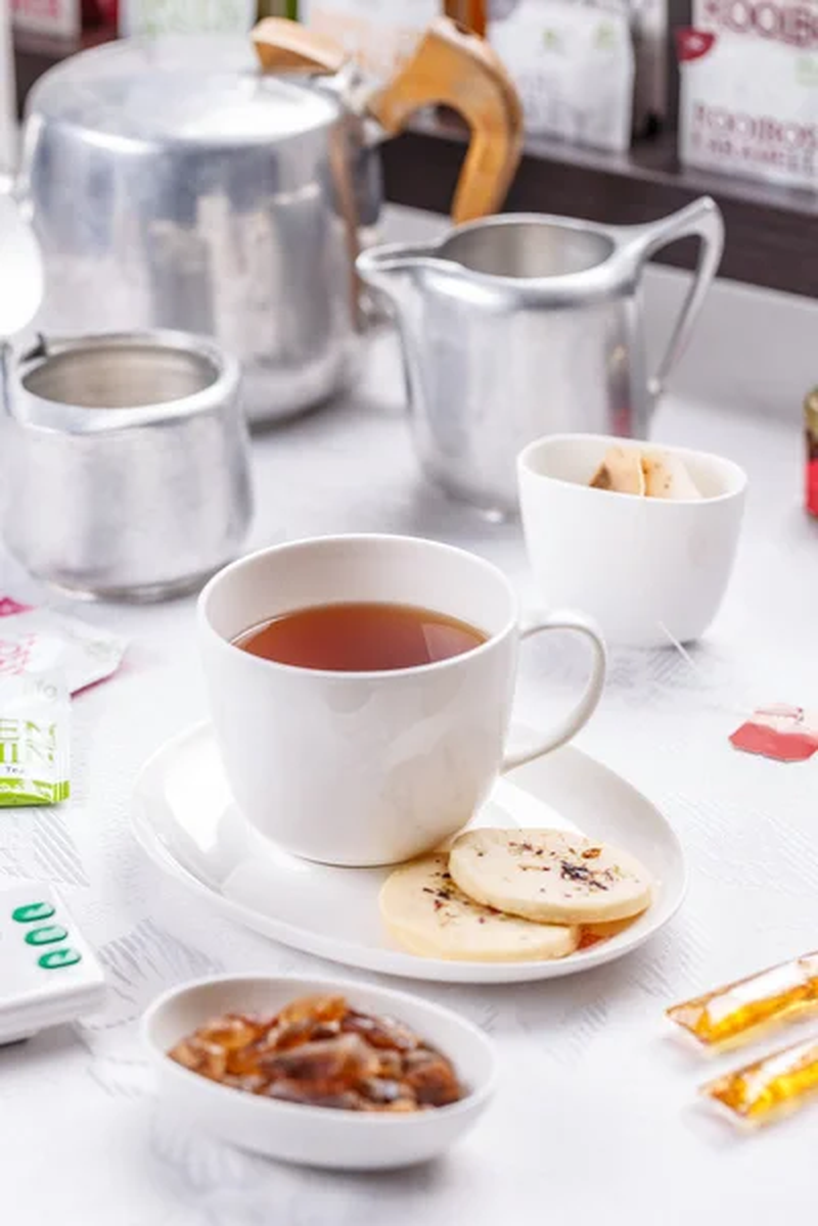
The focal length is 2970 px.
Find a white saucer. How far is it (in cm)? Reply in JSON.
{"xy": [350, 896], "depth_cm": 86.7}
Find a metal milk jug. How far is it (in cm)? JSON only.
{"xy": [530, 338], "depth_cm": 108.8}
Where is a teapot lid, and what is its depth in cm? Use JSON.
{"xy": [178, 92], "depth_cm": 117.3}
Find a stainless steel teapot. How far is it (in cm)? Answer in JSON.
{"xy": [238, 191], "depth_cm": 114.6}
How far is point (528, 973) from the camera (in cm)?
82.4
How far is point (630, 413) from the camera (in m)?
1.12
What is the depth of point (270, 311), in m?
1.17
